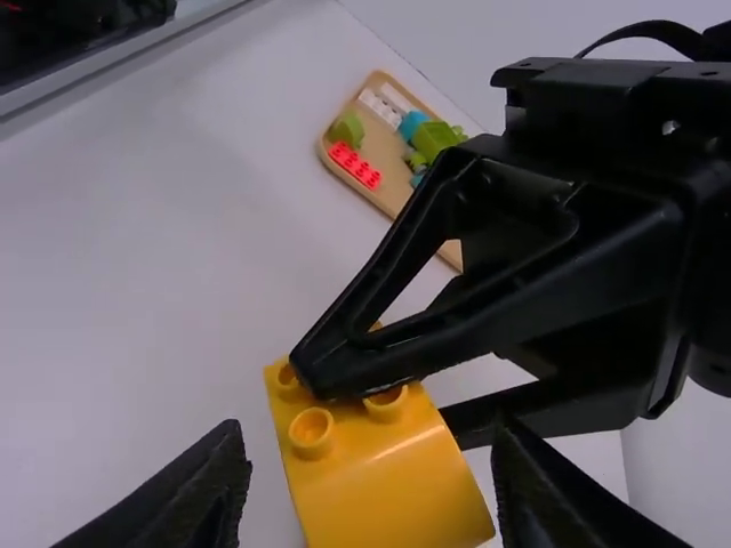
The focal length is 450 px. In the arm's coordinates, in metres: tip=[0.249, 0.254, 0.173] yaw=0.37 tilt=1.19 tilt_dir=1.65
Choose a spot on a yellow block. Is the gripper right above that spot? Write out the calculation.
Yellow block: pixel (388, 491)
Where the gripper would land: (370, 443)
Offset right in the picture ≈ -0.003 m
Offset up in the picture ≈ -0.012 m
Picture right, in the arm's axes = (cos(yaw), sin(yaw)) = (cos(0.37), sin(0.37)) = (0.932, 0.362)
Picture up, in the arm's axes = (-sin(yaw), cos(yaw)) = (-0.362, 0.932)
Move = offset right × picture right + offset up × picture up = -0.003 × (0.932, 0.362) + (-0.012) × (-0.362, 0.932) = (0.002, -0.012) m
New position = tip + move = (0.249, 0.254) + (0.002, -0.012) = (0.251, 0.242) m
Length of the move = √(0.002² + (-0.012)²) = 0.012 m
Lined up (within 0.02 m)? 0.012 < 0.02, so yes
